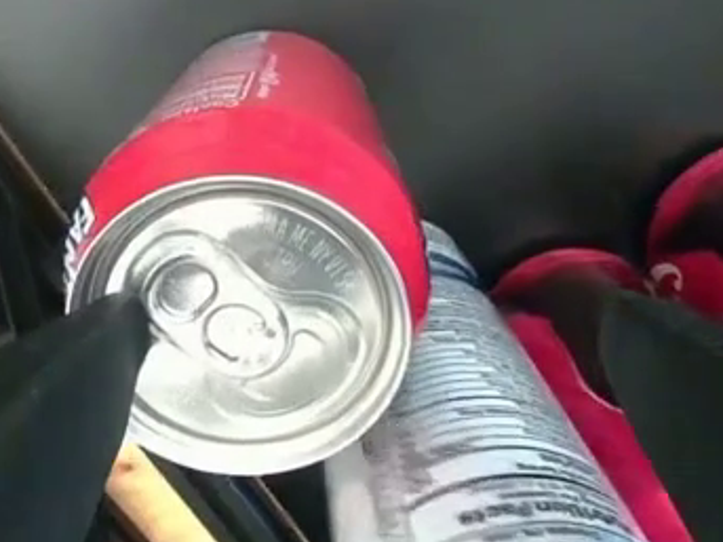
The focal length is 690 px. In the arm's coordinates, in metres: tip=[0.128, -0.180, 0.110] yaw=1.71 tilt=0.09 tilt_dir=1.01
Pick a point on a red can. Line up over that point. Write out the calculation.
Red can: at (245, 294)
Spot straight below the gripper: (366, 323)
Offset right in the image ≈ -0.019 m
Offset up in the image ≈ 0.009 m
Image right, in the arm's axes = (cos(yaw), sin(yaw)) = (cos(1.71), sin(1.71)) = (-0.139, 0.990)
Image up, in the arm's axes = (-sin(yaw), cos(yaw)) = (-0.990, -0.139)
Move = offset right · image right + offset up · image up = -0.019 · (-0.139, 0.990) + 0.009 · (-0.990, -0.139) = (-0.006, -0.020) m
Goal = tip + move = (0.128, -0.180) + (-0.006, -0.020) = (0.122, -0.200) m
Distance to move = √((-0.006)² + (-0.020)²) = 0.021 m
Lined up before moving (within 0.02 m)? 0.021 ≥ 0.02, so no
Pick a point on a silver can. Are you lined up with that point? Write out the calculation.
Silver can: at (498, 450)
Spot straight below the gripper: (366, 323)
Offset right in the image ≈ 0.024 m
Offset up in the image ≈ -0.026 m
Image right, in the arm's axes = (cos(yaw), sin(yaw)) = (cos(1.71), sin(1.71)) = (-0.139, 0.990)
Image up, in the arm's axes = (-sin(yaw), cos(yaw)) = (-0.990, -0.139)
Move = offset right · image right + offset up · image up = 0.024 · (-0.139, 0.990) + (-0.026) · (-0.990, -0.139) = (0.022, 0.027) m
Goal = tip + move = (0.128, -0.180) + (0.022, 0.027) = (0.150, -0.153) m
Distance to move = √(0.022² + 0.027²) = 0.035 m
Lined up (within 0.02 m)? 0.035 ≥ 0.02, so no
